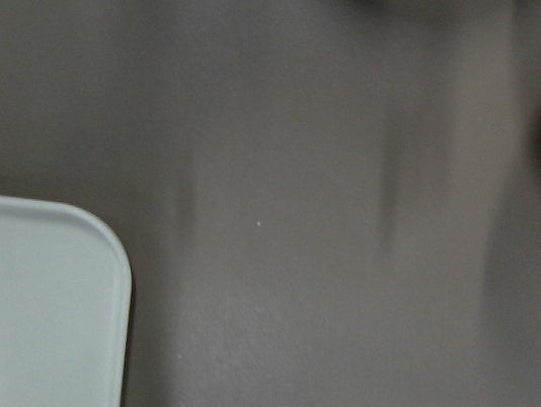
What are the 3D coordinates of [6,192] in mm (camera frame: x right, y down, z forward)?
(-121, -5, 214)

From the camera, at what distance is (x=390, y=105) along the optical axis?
22.0 cm

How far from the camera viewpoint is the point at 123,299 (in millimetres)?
225

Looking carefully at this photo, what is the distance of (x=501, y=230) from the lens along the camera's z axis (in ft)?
0.769

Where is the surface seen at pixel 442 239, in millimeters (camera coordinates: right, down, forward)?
(85, 18, 233)

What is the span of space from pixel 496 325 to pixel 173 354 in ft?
0.540

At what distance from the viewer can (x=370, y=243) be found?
231mm

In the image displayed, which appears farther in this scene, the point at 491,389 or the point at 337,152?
the point at 491,389

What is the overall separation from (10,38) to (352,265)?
0.616 feet

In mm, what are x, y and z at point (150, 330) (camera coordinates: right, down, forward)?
(-58, 62, 229)

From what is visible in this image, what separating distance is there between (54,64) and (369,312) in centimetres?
18.9

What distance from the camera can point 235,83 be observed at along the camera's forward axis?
0.701 feet

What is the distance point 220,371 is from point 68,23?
0.583ft

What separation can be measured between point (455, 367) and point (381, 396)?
4.1cm

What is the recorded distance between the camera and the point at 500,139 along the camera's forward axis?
0.227m

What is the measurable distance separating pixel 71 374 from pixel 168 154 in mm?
117

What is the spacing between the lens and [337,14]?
21.2cm

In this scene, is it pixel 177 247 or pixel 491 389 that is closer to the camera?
pixel 177 247

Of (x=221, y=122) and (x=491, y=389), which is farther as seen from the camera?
(x=491, y=389)

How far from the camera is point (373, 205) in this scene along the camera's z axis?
0.747 feet

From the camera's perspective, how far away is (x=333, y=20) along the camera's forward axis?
0.696 ft
